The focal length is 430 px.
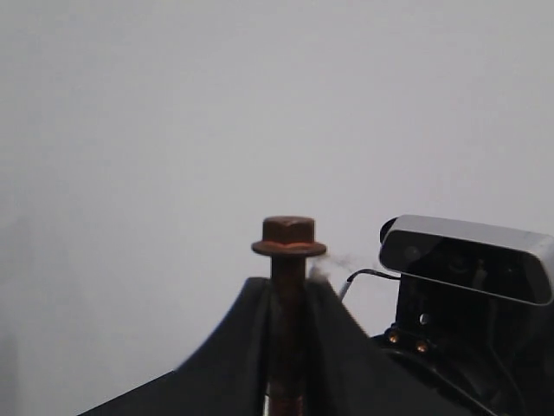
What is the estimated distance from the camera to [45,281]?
0.907 metres

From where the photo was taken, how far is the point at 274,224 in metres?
0.105

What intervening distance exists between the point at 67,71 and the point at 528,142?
0.809 meters

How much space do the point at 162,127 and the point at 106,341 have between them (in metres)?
0.450

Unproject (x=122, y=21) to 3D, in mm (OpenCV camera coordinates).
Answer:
(-283, -306, 787)

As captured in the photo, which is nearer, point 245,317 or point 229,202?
point 245,317

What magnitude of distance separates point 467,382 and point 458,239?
0.058 m

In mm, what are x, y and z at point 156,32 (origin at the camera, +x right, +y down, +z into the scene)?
(-216, -279, 767)

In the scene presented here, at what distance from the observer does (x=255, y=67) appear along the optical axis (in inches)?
28.15

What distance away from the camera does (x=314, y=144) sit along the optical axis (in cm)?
69.4

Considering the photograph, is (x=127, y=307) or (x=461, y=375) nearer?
(x=461, y=375)

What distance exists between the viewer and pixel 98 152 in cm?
82.4

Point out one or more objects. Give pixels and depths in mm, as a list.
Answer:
- rusty flanged bolt (287, 247): 102 mm

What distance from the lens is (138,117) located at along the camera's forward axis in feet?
2.600

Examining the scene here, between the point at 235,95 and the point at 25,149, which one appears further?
the point at 25,149

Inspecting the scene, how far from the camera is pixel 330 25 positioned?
26.63 inches

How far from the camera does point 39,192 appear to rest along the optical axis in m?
0.879

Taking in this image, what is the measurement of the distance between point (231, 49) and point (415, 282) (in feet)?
1.978
